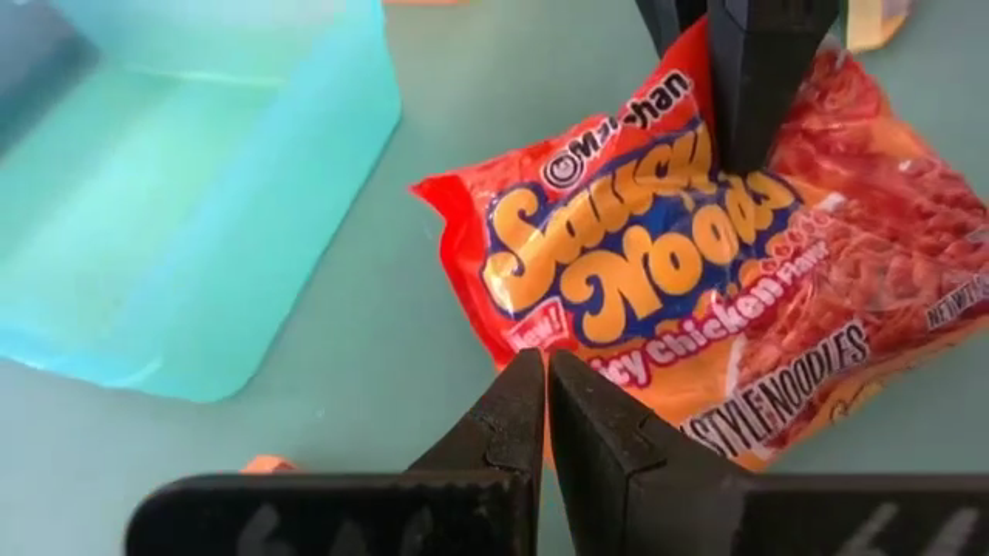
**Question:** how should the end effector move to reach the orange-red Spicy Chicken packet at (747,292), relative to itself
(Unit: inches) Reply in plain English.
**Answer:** 1.9 inches right, 0.5 inches up and 0.6 inches forward, relative to the hand.

